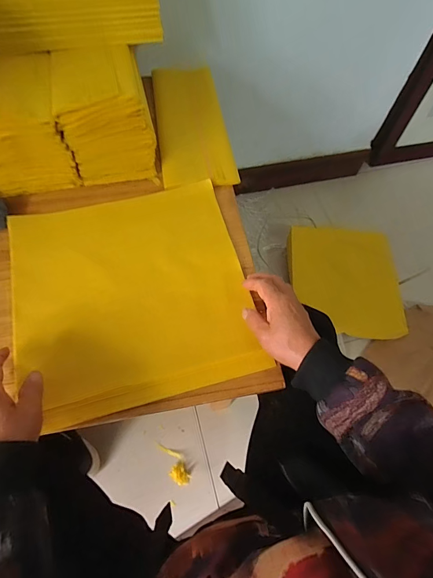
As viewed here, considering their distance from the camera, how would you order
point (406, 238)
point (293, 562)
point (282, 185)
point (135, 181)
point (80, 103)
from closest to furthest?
point (293, 562) < point (80, 103) < point (135, 181) < point (282, 185) < point (406, 238)

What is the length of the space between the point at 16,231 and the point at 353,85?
92.4cm

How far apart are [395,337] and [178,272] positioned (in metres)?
0.707

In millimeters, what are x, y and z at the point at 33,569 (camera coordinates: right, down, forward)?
(-146, 225, 260)

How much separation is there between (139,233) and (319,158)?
83.0 cm

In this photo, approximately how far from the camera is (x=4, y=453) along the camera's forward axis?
0.928ft

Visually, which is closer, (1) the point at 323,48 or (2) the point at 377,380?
(2) the point at 377,380

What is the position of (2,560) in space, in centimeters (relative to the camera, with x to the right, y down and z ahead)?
(-16.4, 20.8, 24.9)

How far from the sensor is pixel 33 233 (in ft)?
1.555

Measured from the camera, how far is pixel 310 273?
1.020 metres

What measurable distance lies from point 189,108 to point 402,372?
83.0 centimetres

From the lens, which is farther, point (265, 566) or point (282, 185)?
point (282, 185)

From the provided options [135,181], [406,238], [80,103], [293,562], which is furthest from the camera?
[406,238]

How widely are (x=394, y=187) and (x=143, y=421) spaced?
129.9 cm

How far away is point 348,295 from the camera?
964 millimetres

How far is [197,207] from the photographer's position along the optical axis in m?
0.510

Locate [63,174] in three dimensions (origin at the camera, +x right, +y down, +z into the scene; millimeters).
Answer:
(-238, -179, 507)

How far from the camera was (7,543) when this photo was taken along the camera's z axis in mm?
252

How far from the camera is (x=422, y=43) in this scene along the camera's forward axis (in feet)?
2.630

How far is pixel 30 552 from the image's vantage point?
263mm

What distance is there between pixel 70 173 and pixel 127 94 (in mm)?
154

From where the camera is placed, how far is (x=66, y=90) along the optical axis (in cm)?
45.9

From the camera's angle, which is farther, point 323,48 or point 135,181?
point 323,48
